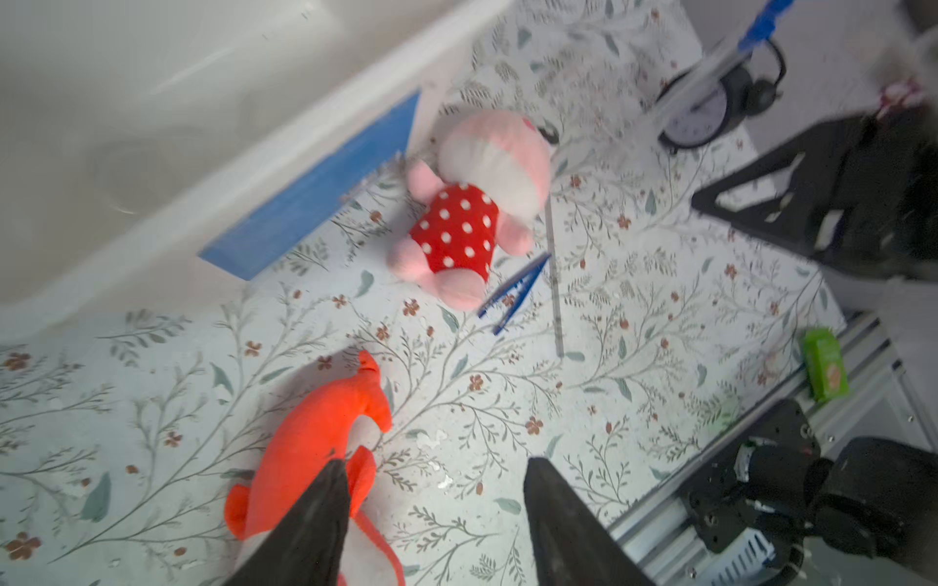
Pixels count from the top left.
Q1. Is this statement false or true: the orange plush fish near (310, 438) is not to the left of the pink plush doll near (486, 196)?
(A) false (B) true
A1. A

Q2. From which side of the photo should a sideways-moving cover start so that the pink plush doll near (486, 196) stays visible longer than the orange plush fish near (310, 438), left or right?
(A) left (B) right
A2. A

